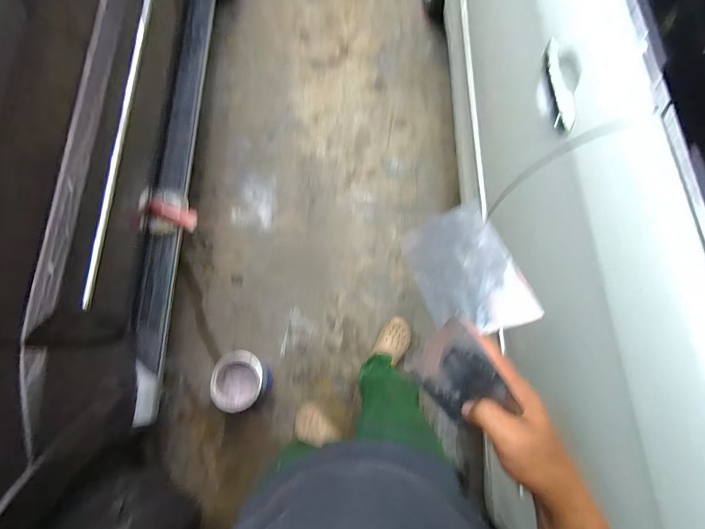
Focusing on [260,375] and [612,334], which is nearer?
[612,334]

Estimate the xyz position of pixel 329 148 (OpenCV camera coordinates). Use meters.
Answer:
(-0.109, -0.554, 1.747)

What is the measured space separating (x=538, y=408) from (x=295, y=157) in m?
1.585

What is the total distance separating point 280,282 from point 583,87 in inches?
46.71

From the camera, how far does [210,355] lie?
1.406 m

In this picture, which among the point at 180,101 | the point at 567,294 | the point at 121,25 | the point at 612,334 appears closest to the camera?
the point at 612,334

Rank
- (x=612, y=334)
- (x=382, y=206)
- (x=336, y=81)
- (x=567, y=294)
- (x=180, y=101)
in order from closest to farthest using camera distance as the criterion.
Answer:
(x=612, y=334) → (x=567, y=294) → (x=180, y=101) → (x=382, y=206) → (x=336, y=81)

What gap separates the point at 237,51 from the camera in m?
1.900

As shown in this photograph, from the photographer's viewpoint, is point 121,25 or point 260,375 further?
point 260,375

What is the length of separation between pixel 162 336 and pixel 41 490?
497mm

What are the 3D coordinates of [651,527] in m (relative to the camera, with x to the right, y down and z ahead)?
(0.417, 0.367, 0.512)

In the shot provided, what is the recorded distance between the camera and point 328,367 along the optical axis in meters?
1.435

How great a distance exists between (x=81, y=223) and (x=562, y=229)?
39.70 inches

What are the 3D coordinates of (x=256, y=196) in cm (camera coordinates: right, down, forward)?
(-43.0, -30.5, 164.2)

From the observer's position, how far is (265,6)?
1.963m

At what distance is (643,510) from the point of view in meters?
0.522

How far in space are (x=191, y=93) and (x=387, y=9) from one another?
4.432ft

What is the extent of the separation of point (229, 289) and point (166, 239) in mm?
388

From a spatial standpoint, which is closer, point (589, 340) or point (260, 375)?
point (589, 340)

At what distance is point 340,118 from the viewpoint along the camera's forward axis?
1803 mm

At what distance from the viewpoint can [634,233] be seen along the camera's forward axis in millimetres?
609

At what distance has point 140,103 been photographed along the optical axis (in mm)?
1020

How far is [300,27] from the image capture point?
1970mm
